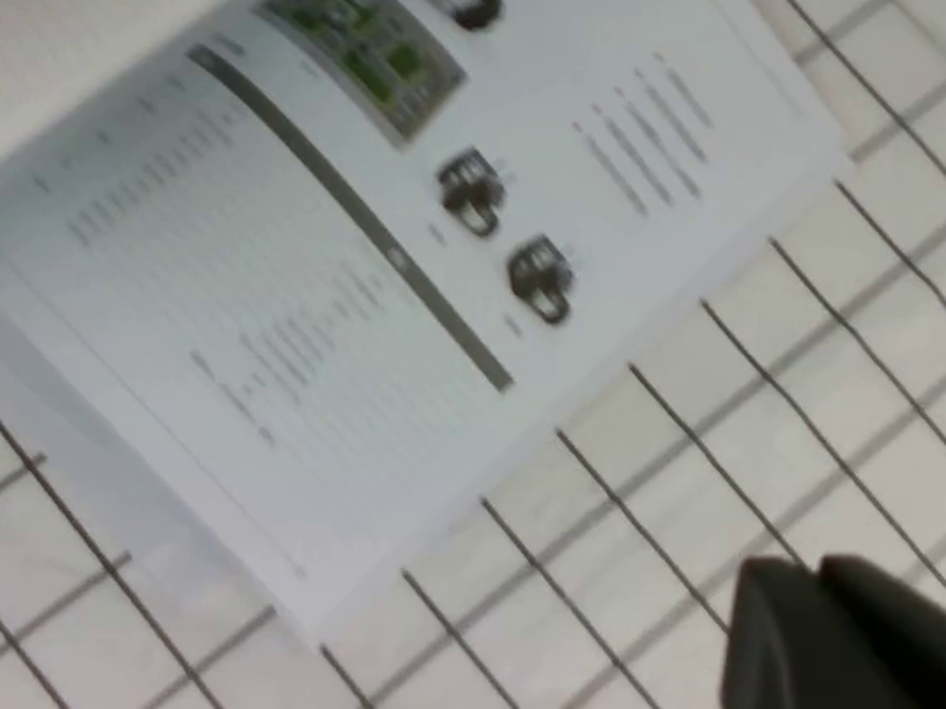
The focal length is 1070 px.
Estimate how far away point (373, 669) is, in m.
0.386
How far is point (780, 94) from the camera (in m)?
0.441
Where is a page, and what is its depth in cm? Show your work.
Pixel: (335, 266)
Edge pixels: (248, 2), (586, 397)
Size in pixels = √((586 − 248)² + (397 − 2)²) = 520 px
Actual size ≈ 20.1 cm
Distance from the camera = focal length × actual size ÷ size in pixels = 1070 × 20.1 ÷ 520 = 41.4 cm
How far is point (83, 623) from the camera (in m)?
0.376
